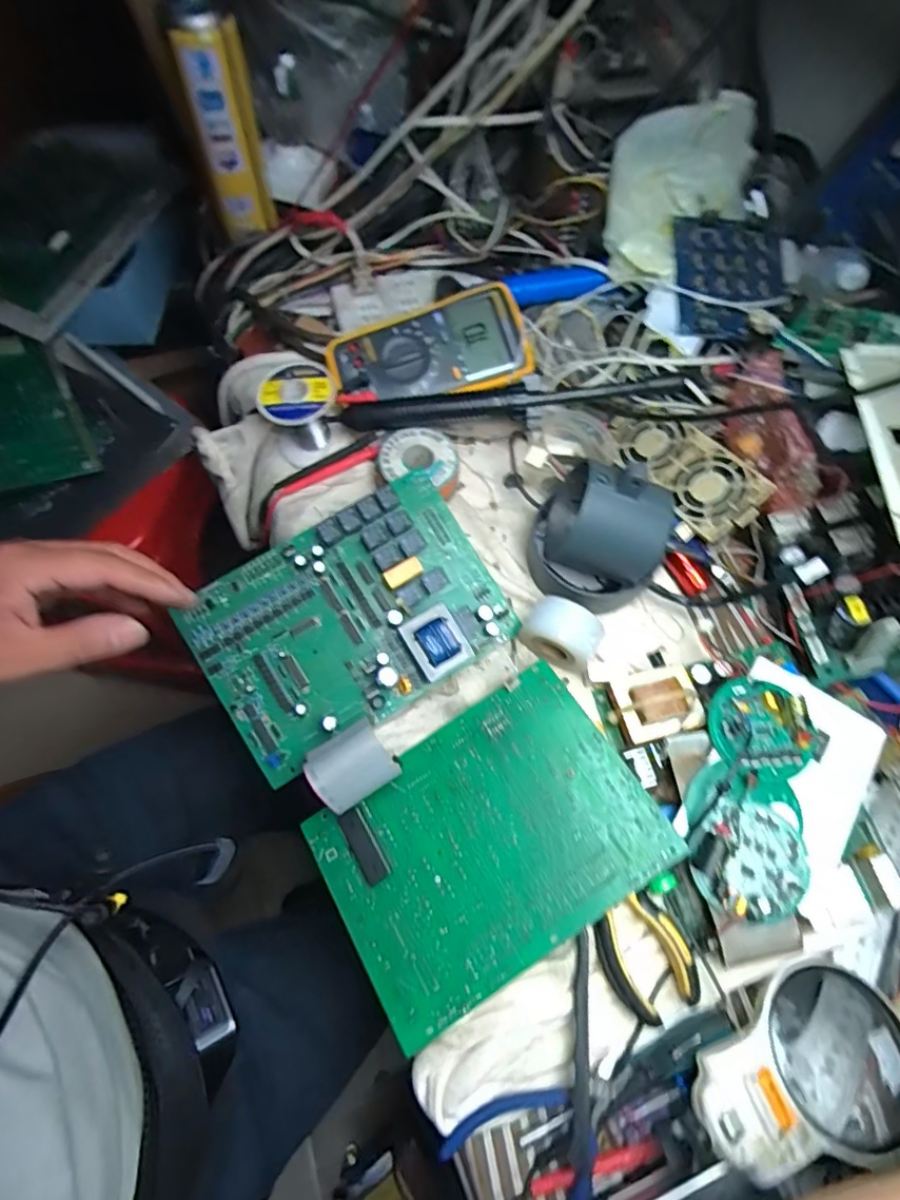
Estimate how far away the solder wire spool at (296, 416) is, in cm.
51.7
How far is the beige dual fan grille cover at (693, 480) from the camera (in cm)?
50.5
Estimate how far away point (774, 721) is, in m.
0.398
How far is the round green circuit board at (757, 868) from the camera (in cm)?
38.4
